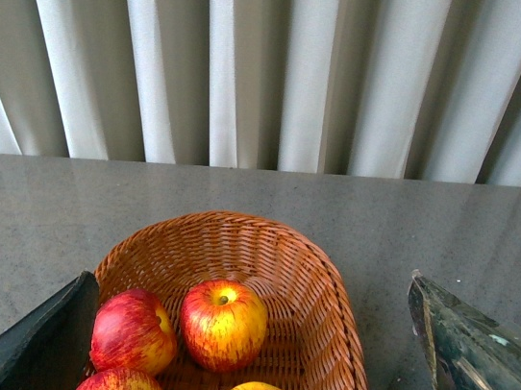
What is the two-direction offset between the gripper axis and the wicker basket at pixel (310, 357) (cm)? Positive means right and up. 7.2, -20.3
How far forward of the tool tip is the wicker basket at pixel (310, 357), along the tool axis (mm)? 138
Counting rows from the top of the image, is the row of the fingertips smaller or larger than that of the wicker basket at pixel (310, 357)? smaller
